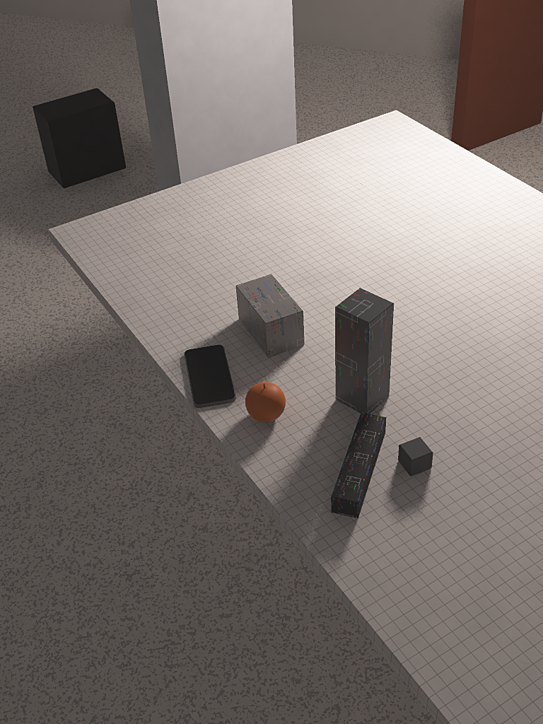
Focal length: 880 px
> What's the camera's distance to the box at x=363, y=351? Use a full sentence.
The estimated depth of the box at x=363, y=351 from the camera is 1.40 metres.
> Between the phone at x=209, y=376 and the block at x=415, y=456, which is at greater depth? Use a full sentence.
Of the phone at x=209, y=376 and the block at x=415, y=456, the one with the larger depth is the phone.
> Report the depth value at the spot at x=196, y=446. Use a full sentence.
The spot at x=196, y=446 lies at roughly 2.32 metres from the camera.
> Which has the larger distance to the camera, the spot at x=360, y=309 or the spot at x=205, y=346? Use a full sentence.
Seen from the camera, of the spot at x=360, y=309 and the spot at x=205, y=346 the further one is the spot at x=205, y=346.
> quick q: the spot at x=145, y=360 farther from cam than the spot at x=278, y=396? Reply YES or NO.
YES
